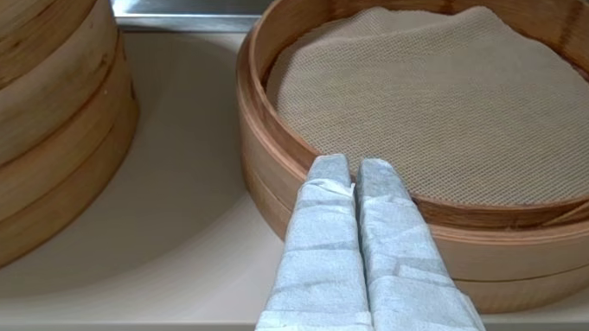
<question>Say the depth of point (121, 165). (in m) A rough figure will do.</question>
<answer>Approx. 0.39 metres.</answer>
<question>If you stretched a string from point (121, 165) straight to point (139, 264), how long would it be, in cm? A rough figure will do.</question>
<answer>Approx. 8 centimetres.</answer>
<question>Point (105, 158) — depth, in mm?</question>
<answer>Approx. 364 millimetres.</answer>
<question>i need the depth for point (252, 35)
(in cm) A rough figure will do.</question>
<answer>Approx. 37 centimetres.</answer>
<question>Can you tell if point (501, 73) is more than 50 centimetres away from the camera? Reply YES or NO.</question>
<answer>NO.</answer>
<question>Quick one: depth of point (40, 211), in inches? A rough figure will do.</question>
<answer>Approx. 13 inches.</answer>
